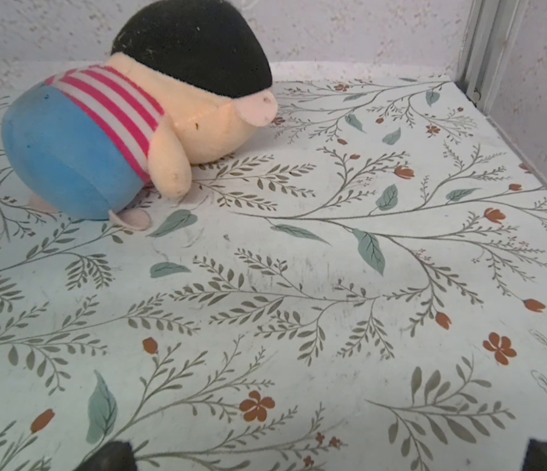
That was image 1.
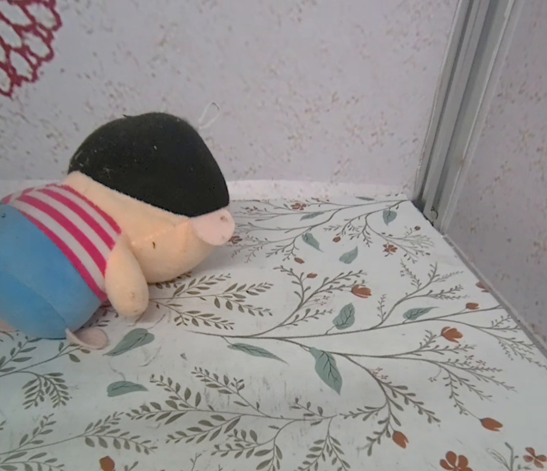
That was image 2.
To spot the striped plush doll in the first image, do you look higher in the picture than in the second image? Yes.
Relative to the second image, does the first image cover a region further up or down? Down.
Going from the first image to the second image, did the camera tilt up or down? Up.
